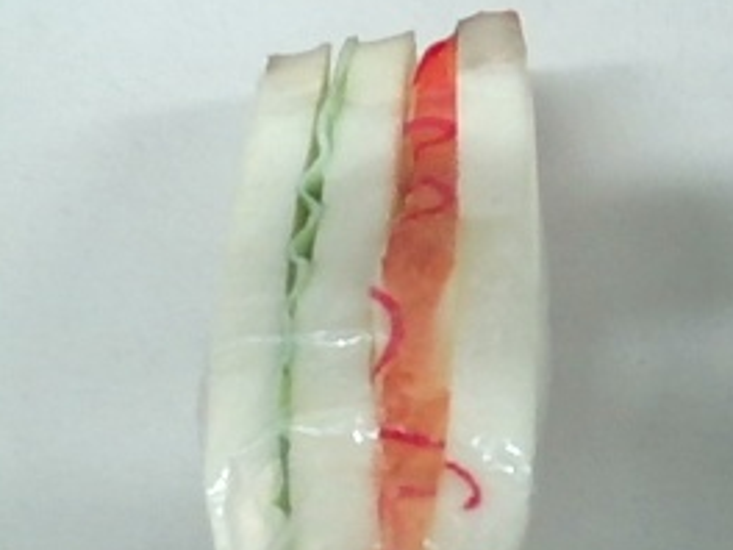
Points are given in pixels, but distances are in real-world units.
Input: What's the straight distance from the spot at pixel [559, 229] over to the spot at pixel [506, 126]?
Output: I'd say 0.10 m.
Input: In this picture, how far from the camera is the spot at pixel [409, 398]?
Output: It's roughly 0.13 m from the lens.
Input: distance from the spot at pixel [409, 398] to the spot at pixel [487, 373]?
Output: That's roughly 0.01 m.
Input: distance camera the sandwich near [376, 406]
Output: That's 0.13 m.
Input: depth of the spot at pixel [506, 126]
Output: 0.16 m.
Input: For this image, determine the depth of the spot at pixel [576, 301].
Output: The spot at pixel [576, 301] sits about 0.26 m away.
Input: What's the range from the camera to the spot at pixel [559, 229]?
Output: The depth is 0.26 m.
Input: farther from camera: the spot at pixel [487, 373] or the spot at pixel [623, 254]?
Output: I think the spot at pixel [623, 254].
